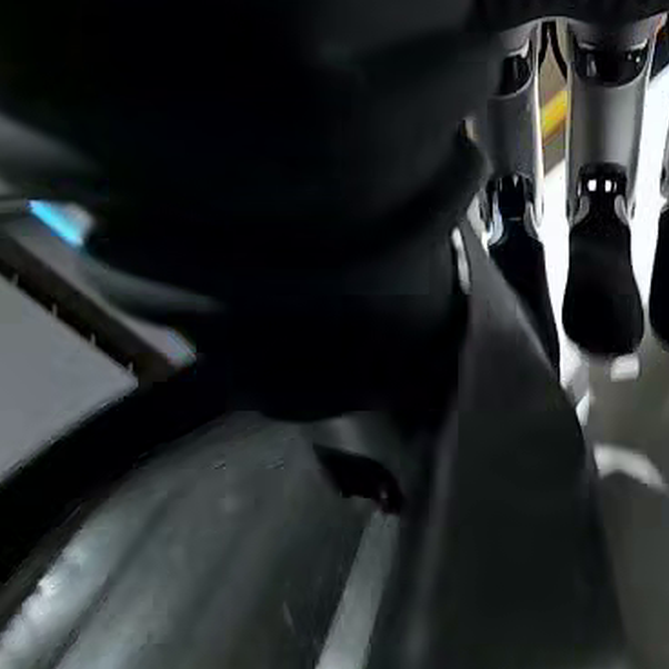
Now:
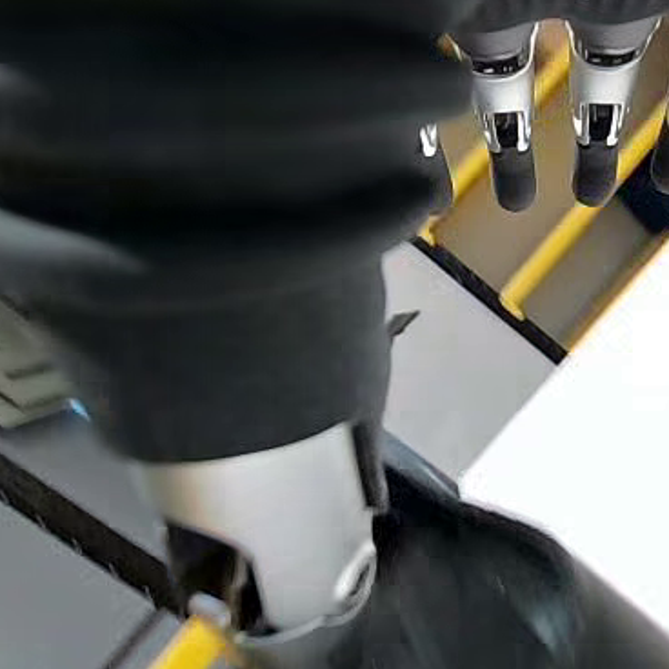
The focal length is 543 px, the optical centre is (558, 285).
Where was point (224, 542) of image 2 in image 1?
moved
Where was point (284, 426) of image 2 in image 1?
on the gripper
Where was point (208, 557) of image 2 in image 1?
on the gripper
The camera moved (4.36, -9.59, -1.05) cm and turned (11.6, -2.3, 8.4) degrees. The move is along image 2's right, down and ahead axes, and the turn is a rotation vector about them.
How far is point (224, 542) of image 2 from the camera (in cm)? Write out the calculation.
Match in image 1: it moved, so can't triangulate
Estimated depth ≈ 6.4 cm
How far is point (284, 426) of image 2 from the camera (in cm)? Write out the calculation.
Match in image 1: it moves with the camera, so can't triangulate
Estimated depth ≈ 6.0 cm
